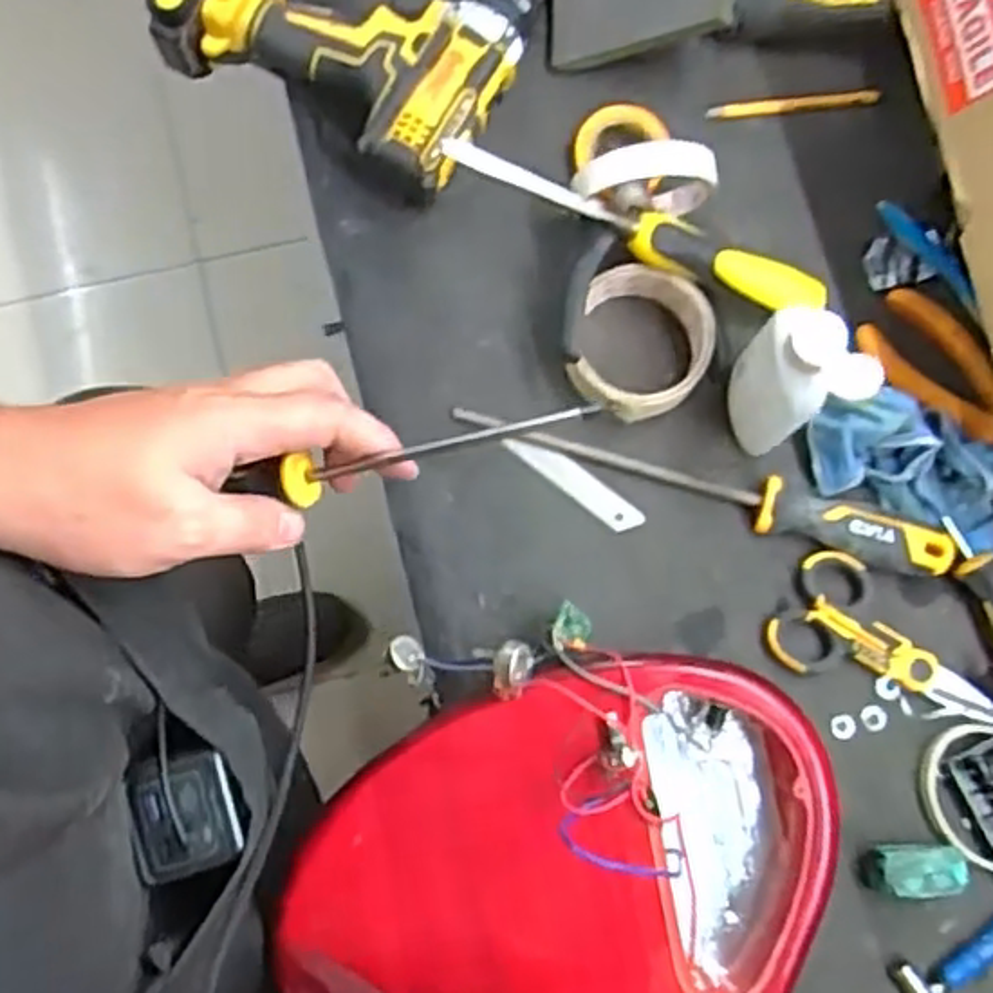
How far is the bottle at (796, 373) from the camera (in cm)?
57.8
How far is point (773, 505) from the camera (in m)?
0.631
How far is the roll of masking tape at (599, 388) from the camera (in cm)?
64.3
